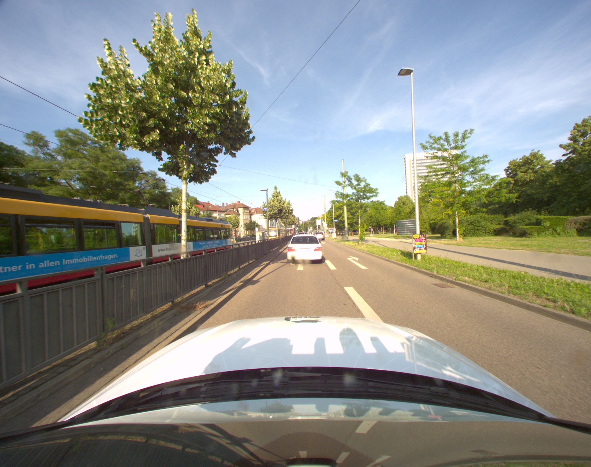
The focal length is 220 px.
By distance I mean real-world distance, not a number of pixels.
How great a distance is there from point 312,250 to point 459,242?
13.3 meters

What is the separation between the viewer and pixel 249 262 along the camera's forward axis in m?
9.85

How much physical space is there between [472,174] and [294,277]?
18.1m

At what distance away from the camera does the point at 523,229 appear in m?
18.7

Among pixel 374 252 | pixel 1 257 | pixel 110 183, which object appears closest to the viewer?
pixel 1 257

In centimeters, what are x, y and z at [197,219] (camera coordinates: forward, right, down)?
(1834, -850, -102)

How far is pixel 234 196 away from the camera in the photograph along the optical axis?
30.9m

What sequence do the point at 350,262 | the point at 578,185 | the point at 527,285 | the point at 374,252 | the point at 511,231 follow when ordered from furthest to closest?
the point at 578,185
the point at 511,231
the point at 374,252
the point at 350,262
the point at 527,285

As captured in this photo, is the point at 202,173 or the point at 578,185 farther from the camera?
the point at 578,185

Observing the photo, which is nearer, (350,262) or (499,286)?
(499,286)

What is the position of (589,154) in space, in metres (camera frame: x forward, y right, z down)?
(28.10, 36.78, -9.81)

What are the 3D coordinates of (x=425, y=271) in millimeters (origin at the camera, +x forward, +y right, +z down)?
(7823, 4453, 1366)

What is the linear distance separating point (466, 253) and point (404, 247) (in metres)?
5.02

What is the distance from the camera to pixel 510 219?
20.7 metres

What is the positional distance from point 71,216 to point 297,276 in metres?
8.76

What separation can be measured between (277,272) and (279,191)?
59.2 ft

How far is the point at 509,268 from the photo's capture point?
20.9 feet

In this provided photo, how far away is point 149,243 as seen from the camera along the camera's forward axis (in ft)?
40.6

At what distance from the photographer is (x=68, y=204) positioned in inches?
325

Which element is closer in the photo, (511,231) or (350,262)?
(350,262)

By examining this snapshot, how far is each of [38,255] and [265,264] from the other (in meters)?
7.55

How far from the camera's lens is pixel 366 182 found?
20.8 metres

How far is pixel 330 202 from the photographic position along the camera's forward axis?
2202cm
